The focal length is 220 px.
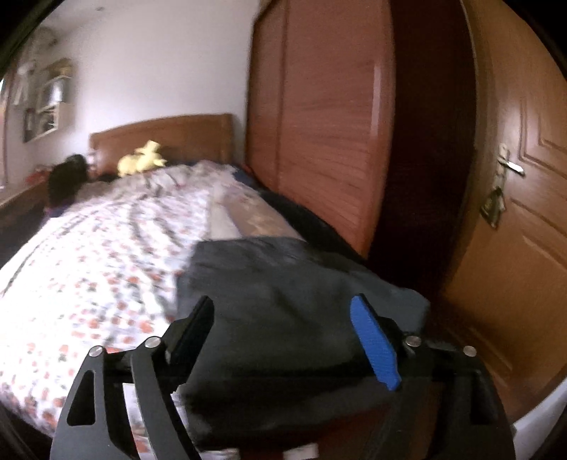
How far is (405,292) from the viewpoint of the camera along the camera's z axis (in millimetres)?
185

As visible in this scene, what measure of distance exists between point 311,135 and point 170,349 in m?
0.788

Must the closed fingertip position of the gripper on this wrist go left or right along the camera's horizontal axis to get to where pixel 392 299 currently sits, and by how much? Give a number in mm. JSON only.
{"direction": "right", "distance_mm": 103}

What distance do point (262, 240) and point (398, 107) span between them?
1.351ft

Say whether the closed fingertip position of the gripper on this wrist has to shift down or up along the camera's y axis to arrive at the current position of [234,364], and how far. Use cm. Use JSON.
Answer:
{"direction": "down", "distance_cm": 4.7}

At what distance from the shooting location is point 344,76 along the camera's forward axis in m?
0.477

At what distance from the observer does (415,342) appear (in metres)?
0.064

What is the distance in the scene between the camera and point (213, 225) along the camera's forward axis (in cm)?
67.7

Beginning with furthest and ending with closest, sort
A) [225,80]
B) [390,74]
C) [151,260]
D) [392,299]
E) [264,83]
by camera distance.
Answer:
[225,80] > [264,83] > [151,260] > [390,74] > [392,299]

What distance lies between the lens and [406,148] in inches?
16.58

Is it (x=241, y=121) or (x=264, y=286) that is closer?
(x=264, y=286)

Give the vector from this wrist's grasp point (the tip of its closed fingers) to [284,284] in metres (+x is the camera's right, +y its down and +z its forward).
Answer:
(-0.001, 0.011, 0.099)

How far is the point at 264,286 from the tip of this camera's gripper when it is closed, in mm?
102

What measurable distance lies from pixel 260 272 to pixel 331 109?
0.571 meters

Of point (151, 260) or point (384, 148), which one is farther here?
point (151, 260)

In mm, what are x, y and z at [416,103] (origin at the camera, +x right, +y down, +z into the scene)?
(318, -329, 374)

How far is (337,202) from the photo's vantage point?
0.634 meters

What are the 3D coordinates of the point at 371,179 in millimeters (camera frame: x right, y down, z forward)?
(203, -143, 466)

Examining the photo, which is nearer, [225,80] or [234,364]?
[234,364]

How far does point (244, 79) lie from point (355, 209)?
1.987 meters

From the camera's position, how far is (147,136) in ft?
5.042

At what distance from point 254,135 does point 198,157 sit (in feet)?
2.221

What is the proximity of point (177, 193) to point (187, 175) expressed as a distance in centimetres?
42.7

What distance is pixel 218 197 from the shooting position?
87.7 cm

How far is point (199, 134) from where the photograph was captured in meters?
1.734

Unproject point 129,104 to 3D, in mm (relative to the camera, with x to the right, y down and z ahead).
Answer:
(-1481, -1304, 1371)

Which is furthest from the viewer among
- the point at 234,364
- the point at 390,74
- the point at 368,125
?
the point at 368,125
